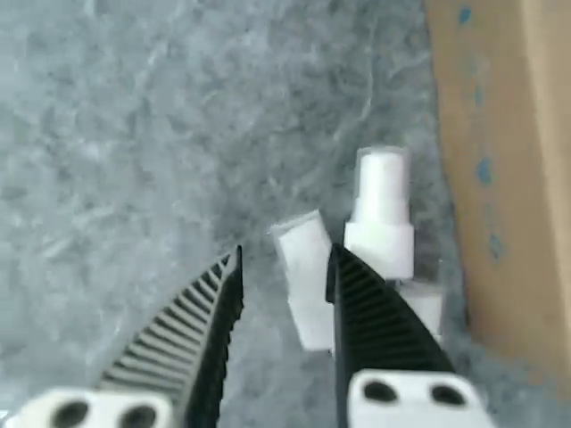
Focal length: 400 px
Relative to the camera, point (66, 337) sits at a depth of 6.3 inches.
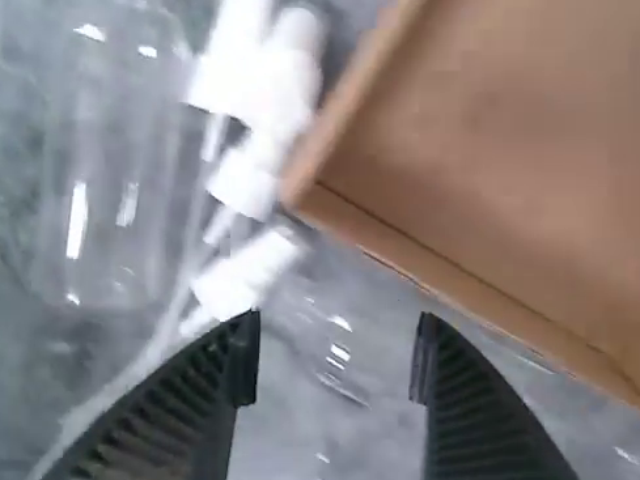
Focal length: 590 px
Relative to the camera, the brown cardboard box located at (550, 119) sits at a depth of 8.2 inches.
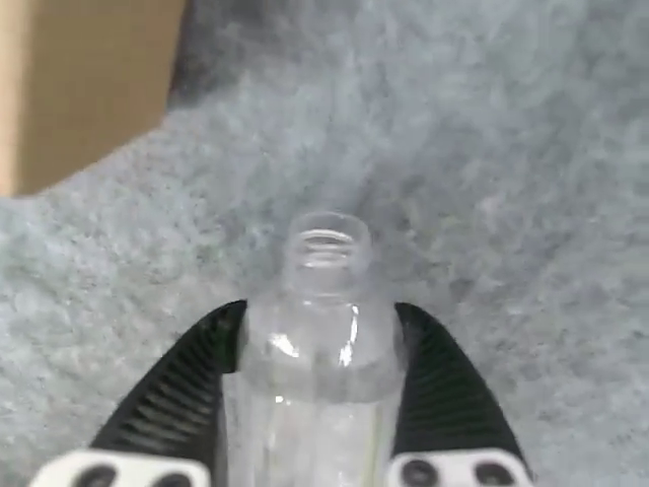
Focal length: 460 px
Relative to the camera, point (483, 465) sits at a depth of 3.0 inches.
